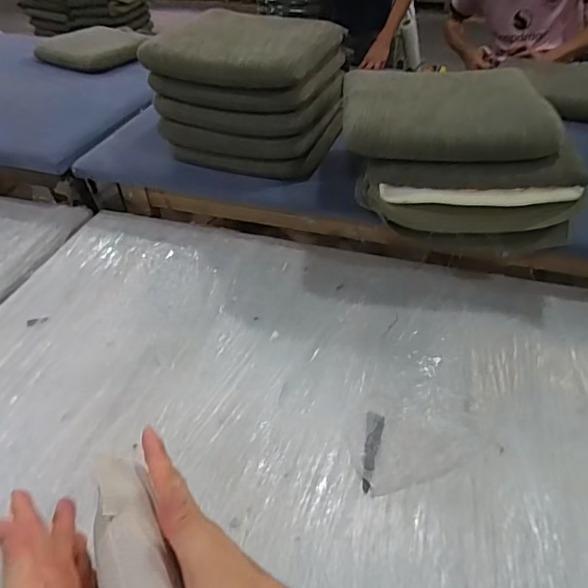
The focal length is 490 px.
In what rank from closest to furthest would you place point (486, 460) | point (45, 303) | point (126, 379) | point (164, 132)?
point (486, 460) < point (126, 379) < point (45, 303) < point (164, 132)

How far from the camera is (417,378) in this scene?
0.998 meters

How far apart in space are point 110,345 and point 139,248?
0.359 metres

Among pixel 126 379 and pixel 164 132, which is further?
pixel 164 132

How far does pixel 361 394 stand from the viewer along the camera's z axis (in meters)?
0.989

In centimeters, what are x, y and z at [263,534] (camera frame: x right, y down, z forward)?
(-4.8, 38.7, 79.5)

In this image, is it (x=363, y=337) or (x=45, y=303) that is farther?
(x=45, y=303)

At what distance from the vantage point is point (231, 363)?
3.476 ft

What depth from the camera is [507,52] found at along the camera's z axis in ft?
6.225

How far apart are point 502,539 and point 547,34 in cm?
190.2

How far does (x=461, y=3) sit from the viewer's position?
2.029m

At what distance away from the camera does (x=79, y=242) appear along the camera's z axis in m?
1.384

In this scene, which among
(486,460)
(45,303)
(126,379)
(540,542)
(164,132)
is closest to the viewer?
(540,542)

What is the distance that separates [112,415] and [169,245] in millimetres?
543

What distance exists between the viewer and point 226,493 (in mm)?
843

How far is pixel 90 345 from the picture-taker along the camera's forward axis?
3.589 ft

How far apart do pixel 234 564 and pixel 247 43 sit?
1.163 meters

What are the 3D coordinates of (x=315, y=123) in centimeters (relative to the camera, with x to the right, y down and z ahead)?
(5.7, -45.6, 132.2)

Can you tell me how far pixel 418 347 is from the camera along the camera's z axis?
3.476 feet

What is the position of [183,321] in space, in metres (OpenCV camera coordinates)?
(-0.255, 0.063, 1.144)

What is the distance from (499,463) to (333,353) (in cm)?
38.3

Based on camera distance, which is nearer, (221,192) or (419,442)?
(419,442)

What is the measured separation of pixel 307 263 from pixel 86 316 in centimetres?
55.2
